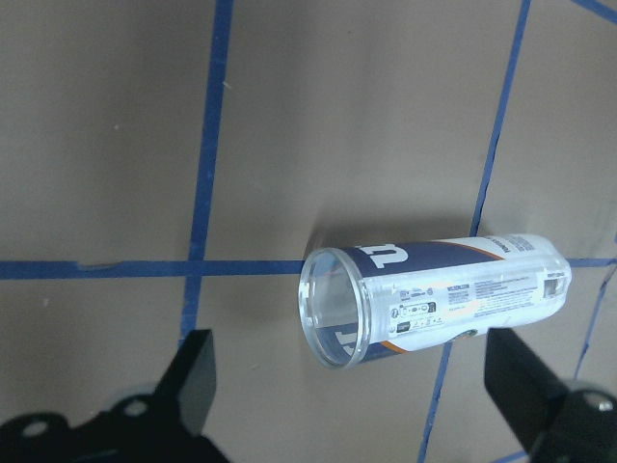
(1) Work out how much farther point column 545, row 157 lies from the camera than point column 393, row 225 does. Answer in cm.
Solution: approximately 7 cm
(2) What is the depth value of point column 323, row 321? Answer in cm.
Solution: approximately 32 cm
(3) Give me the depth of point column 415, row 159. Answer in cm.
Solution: approximately 35 cm
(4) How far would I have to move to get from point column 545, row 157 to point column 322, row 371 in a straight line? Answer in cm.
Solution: approximately 29 cm
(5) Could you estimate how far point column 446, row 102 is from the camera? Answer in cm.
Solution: approximately 35 cm
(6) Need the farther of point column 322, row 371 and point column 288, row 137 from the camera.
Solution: point column 322, row 371
